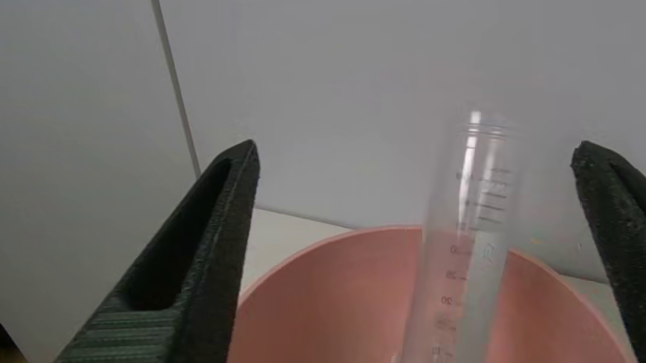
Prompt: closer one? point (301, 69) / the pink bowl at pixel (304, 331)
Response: That would be the pink bowl at pixel (304, 331).

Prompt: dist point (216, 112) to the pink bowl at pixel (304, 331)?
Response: Somewhere around 0.157 meters.

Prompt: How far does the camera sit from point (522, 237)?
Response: Estimated at 0.295 meters.

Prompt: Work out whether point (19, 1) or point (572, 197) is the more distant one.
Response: Farther: point (19, 1)

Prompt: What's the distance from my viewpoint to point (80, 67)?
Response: Roughly 0.341 meters from the viewpoint.

